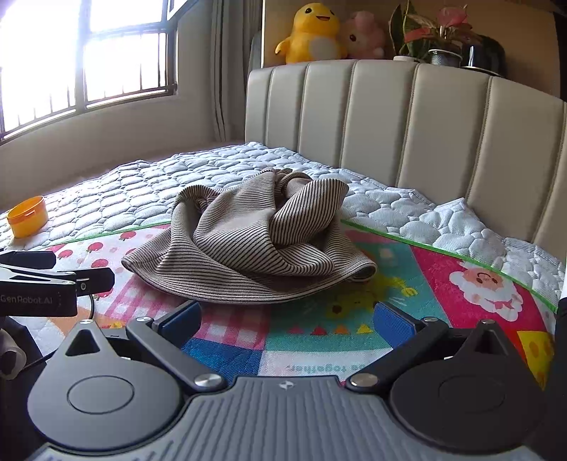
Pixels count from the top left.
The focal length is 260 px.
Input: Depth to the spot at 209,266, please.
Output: 27.7cm from the camera.
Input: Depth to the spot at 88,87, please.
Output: 109.3cm from the camera.
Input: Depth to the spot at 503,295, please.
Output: 25.1cm from the camera.
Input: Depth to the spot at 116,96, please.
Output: 124.4cm from the camera.
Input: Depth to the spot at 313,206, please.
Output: 32.9cm from the camera.
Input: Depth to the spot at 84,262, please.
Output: 31.5cm from the camera.
